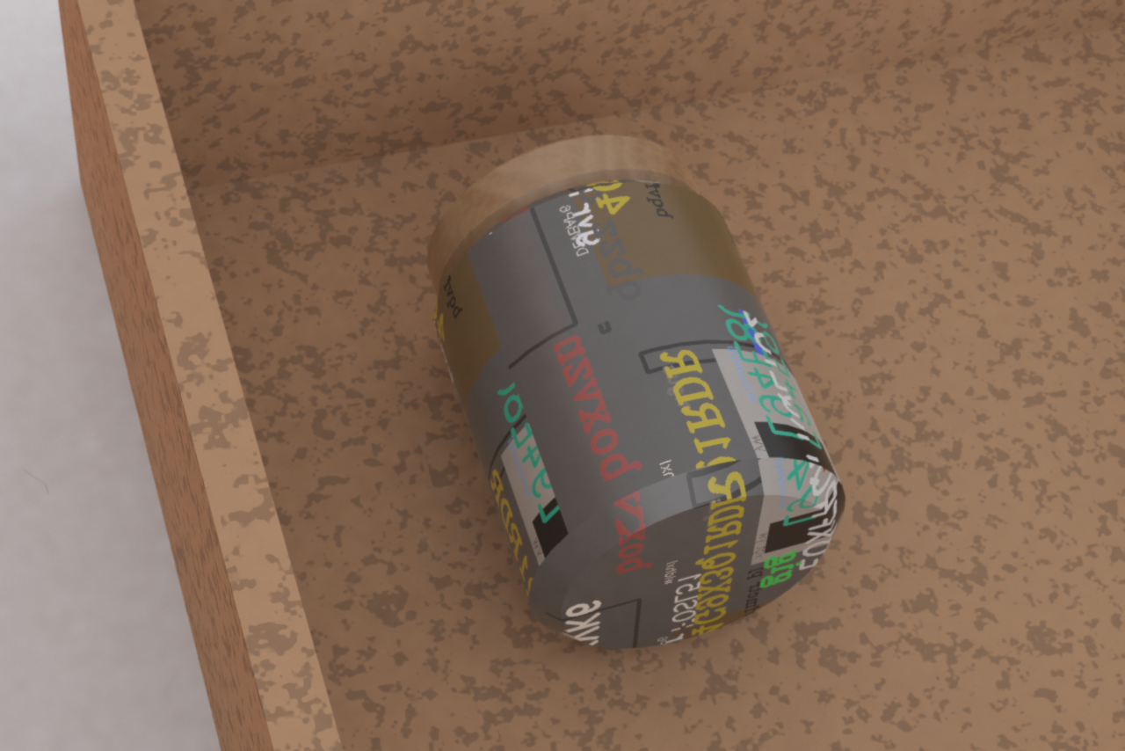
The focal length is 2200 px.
Q1. how far the jar @ (627, 395) from the point at (326, 684)
1: 0.05 m
2: 0.23 m
3: 0.51 m
4: 0.11 m
A1. 4

Q2. Tell me: the point at (170, 221) or the point at (212, 79), which is nearer the camera?
1: the point at (212, 79)
2: the point at (170, 221)
A2. 2

Q3. Depth reading at the point at (340, 727)?
1: 0.53 m
2: 0.90 m
A3. 1

Q4. depth of the jar @ (627, 395)
1: 0.11 m
2: 1.08 m
3: 0.23 m
4: 0.50 m
A4. 4

Q5. How much extra distance from the camera does the point at (567, 116) have compared with the point at (604, 706)?
1: 0.03 m
2: 0.06 m
3: 0.10 m
4: 0.02 m
A5. 3

